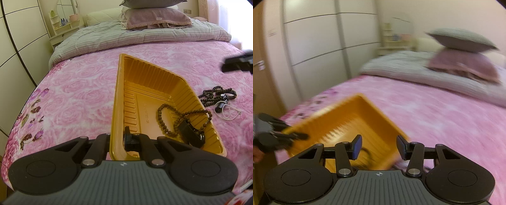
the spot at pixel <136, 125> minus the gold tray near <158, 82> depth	-11.4 centimeters
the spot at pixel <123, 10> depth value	99.6 centimeters
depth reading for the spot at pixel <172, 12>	60.7 centimeters
